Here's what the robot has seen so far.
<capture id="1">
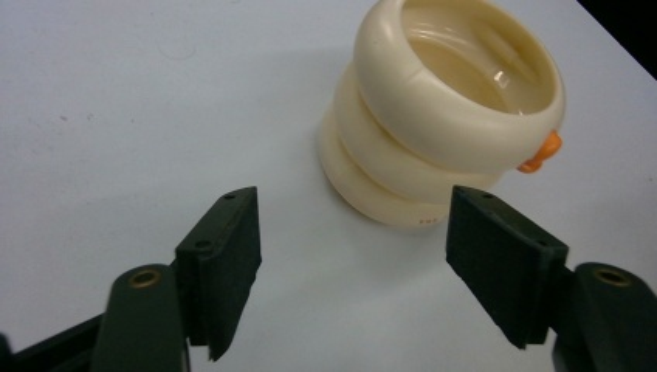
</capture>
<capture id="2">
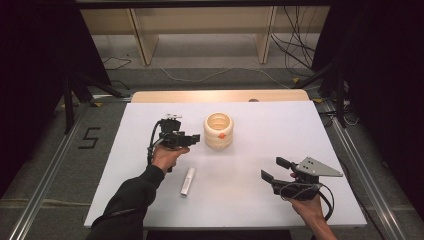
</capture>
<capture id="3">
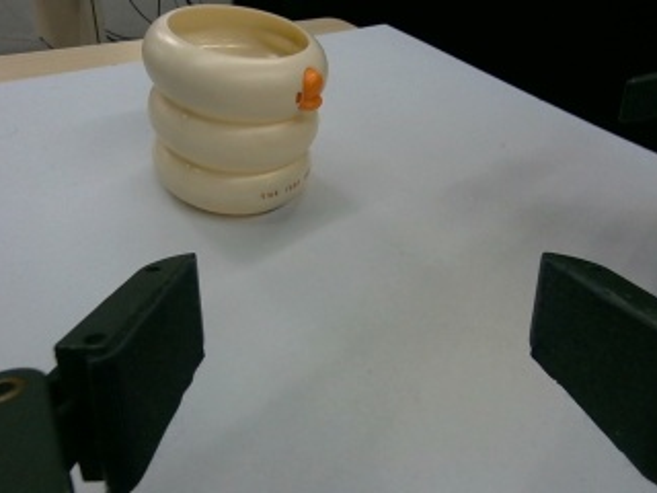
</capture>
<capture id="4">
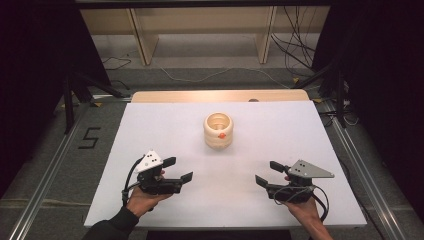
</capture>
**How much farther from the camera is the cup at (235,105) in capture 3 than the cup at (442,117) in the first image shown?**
95 millimeters.

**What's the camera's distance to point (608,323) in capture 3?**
Approximately 76 millimeters.

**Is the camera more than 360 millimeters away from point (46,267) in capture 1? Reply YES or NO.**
NO.

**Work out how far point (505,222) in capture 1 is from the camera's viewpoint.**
Approximately 79 millimeters.

